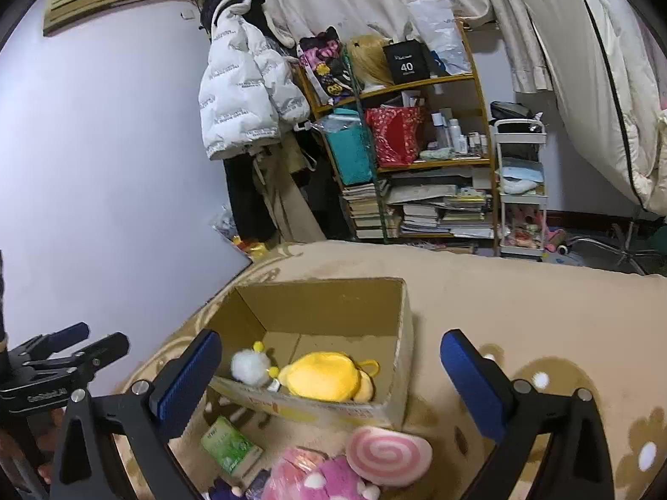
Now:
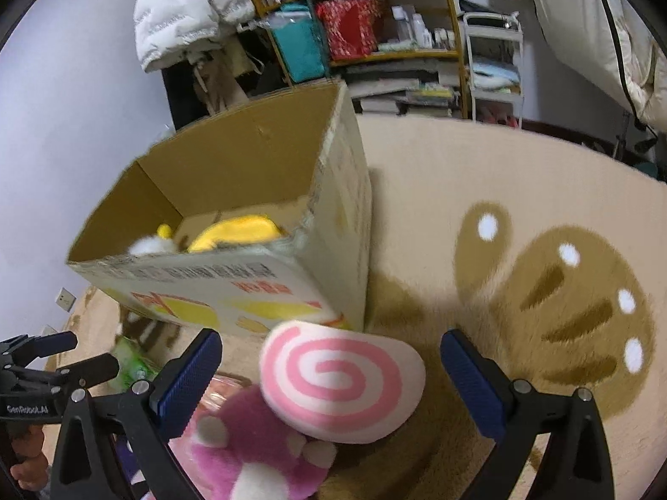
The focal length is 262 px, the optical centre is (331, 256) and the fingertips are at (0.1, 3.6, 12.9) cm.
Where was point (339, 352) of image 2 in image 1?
[390, 442]
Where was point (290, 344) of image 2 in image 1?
[365, 437]
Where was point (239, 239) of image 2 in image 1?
[329, 373]
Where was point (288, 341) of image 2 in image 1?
[364, 436]
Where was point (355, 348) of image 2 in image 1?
[397, 440]
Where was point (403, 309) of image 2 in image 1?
[426, 418]
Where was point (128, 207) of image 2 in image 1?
[229, 324]
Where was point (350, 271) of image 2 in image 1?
[399, 399]
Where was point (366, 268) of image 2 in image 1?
[406, 392]
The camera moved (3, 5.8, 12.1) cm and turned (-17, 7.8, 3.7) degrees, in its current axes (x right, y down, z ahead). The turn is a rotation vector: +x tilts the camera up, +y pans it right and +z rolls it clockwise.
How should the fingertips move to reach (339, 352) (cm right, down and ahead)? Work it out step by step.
In image 1: (390, 442)
Lens distortion: too large to triangulate
Depth ≈ 11.2 cm
Right of the camera ≈ 0.4 cm
Down from the camera ≈ 4.3 cm
Offset = (right, down, depth) - fingertips = (0.4, 4.3, 11.2) - (0.1, 3.6, 12.9) = (0.3, 0.7, -1.7) cm
Is that point where the fingertips would close? yes
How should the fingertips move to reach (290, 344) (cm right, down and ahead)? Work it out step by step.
In image 1: (365, 437)
Lens distortion: too large to triangulate
Depth ≈ 12.1 cm
Right of the camera ≈ -2.0 cm
Down from the camera ≈ 4.3 cm
Offset = (right, down, depth) - fingertips = (-2.0, 4.3, 12.1) - (0.1, 3.6, 12.9) = (-2.1, 0.7, -0.8) cm
Is that point where the fingertips would close? maybe
